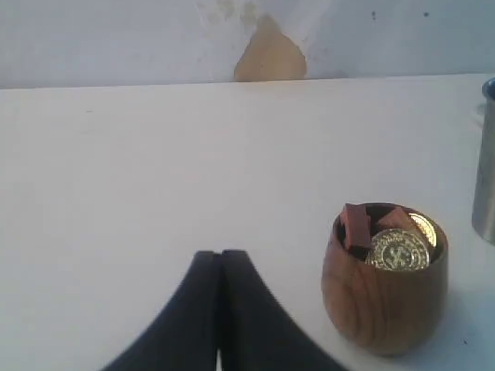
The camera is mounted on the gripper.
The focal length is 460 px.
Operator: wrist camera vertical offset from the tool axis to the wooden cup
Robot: 10.4 cm down.
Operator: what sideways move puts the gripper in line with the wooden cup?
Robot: 9.6 cm to the right.
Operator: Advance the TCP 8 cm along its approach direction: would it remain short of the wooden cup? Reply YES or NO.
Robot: YES.
